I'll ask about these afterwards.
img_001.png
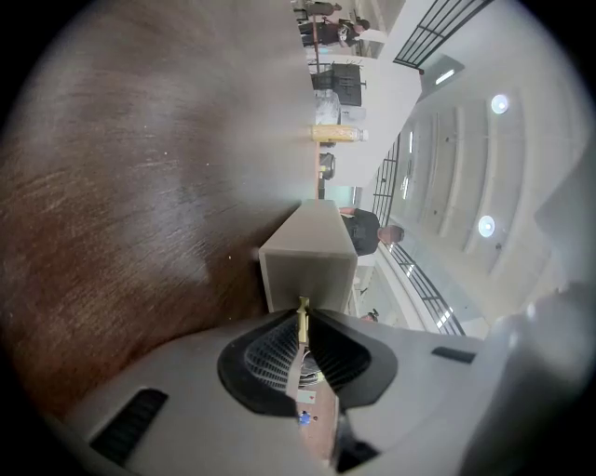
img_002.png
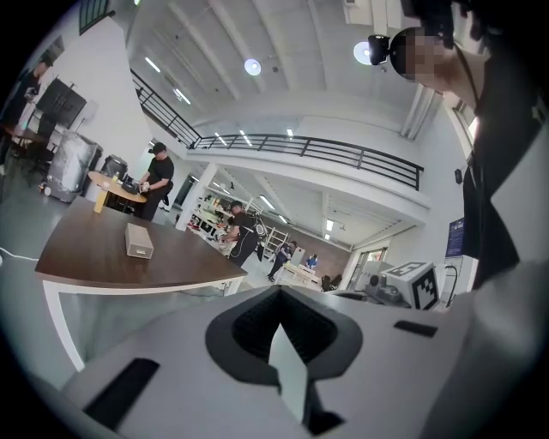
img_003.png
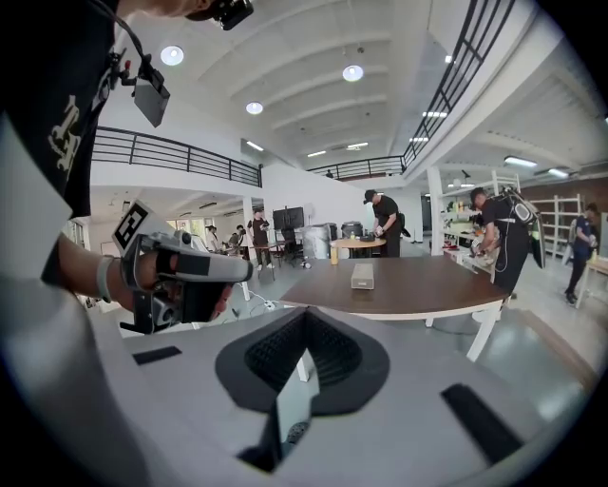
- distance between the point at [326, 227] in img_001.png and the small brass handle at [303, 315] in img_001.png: 3.3 inches
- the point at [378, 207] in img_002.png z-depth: 75.1 inches
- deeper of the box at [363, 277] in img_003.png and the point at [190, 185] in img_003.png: The point at [190, 185] in img_003.png
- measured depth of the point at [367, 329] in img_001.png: 2.7 inches
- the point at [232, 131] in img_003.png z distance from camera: 166.4 inches
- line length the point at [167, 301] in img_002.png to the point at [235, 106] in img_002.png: 268.2 inches
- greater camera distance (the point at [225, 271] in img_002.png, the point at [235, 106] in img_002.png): The point at [235, 106] in img_002.png
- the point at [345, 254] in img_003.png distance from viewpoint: 119.6 inches
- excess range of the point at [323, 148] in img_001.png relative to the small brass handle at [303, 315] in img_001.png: 113.9 inches
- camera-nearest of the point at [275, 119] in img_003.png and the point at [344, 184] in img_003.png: The point at [344, 184] in img_003.png
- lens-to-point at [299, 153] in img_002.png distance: 108.8 inches
